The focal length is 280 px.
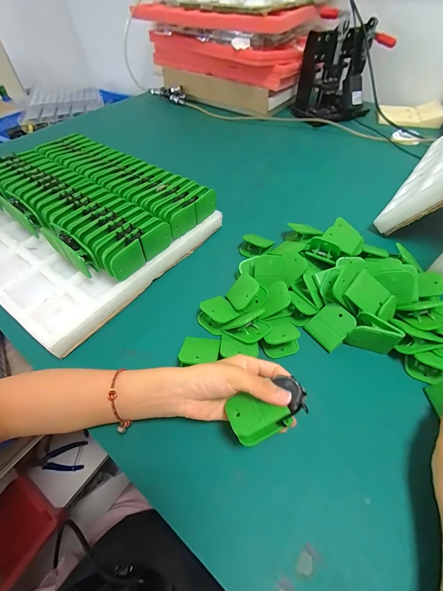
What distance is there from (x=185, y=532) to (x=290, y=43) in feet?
3.606

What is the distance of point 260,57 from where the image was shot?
731mm

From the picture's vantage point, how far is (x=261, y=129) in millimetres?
832

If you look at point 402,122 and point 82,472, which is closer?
point 82,472

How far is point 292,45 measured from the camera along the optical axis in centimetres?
78.7

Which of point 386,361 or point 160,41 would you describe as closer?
point 386,361

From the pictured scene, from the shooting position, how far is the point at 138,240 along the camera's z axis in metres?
0.396

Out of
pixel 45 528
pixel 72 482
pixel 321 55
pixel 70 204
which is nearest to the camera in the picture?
pixel 70 204

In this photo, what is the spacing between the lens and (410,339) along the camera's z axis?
0.349 m

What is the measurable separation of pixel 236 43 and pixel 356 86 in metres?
0.361

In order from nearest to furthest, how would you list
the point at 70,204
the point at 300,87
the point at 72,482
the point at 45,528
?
the point at 70,204
the point at 45,528
the point at 72,482
the point at 300,87

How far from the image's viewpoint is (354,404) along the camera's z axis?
331 millimetres

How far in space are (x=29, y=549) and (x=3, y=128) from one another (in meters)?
1.190

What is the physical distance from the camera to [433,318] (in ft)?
1.165

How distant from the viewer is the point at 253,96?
32.12 inches

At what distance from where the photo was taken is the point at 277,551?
0.823 feet

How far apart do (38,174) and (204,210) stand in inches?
12.45

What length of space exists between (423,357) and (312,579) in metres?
0.254

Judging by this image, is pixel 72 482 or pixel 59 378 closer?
pixel 59 378

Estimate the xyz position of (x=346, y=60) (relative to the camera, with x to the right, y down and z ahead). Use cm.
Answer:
(35.9, -67.2, 79.2)

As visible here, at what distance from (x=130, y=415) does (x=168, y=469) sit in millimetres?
67

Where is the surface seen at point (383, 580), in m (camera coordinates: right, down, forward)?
(0.136, 0.239, 0.232)

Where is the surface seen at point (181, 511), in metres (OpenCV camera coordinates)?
(-0.039, 0.211, 0.271)
